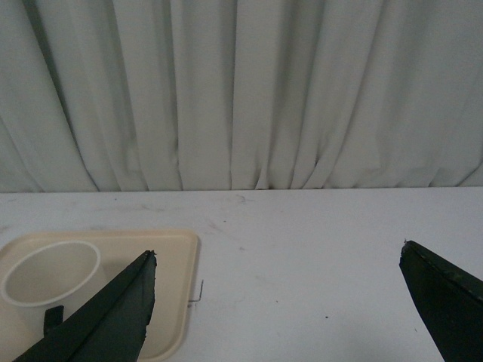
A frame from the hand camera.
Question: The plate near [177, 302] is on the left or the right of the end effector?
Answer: left

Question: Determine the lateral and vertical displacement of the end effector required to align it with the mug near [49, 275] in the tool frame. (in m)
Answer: left: 0.246 m, down: 0.211 m

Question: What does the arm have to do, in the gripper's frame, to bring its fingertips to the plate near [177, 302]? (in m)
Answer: left: 0.092 m, down: 0.259 m, forward: 0.184 m

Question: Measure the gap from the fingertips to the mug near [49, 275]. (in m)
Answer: 0.373 m

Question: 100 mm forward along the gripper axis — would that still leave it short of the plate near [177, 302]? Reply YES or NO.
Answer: YES

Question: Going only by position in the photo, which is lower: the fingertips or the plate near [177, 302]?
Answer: the plate near [177, 302]

